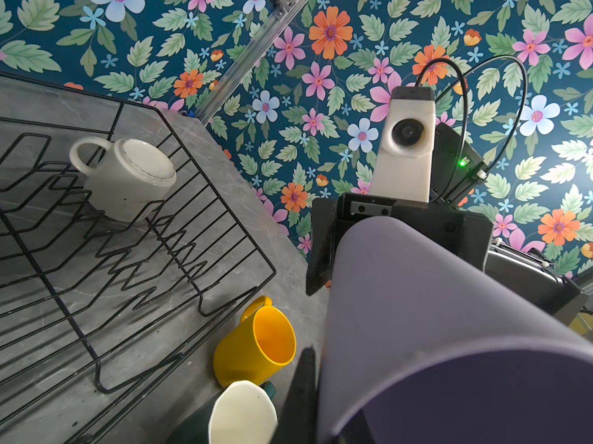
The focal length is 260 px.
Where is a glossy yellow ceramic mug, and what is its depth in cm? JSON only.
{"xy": [256, 349], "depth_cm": 33.7}
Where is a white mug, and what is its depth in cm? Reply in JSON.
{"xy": [132, 177], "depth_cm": 33.6}
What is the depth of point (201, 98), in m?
0.79
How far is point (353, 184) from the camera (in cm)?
78.4
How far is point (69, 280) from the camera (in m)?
0.31
